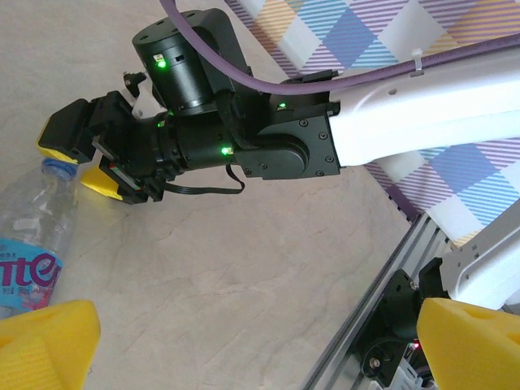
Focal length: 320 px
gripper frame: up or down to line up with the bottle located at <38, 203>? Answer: down
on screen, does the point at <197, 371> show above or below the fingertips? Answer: below
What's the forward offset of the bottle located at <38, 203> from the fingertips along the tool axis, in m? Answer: 0.188 m
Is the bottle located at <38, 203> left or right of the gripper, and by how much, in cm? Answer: 19.7 cm left
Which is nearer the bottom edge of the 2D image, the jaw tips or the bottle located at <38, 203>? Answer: the jaw tips
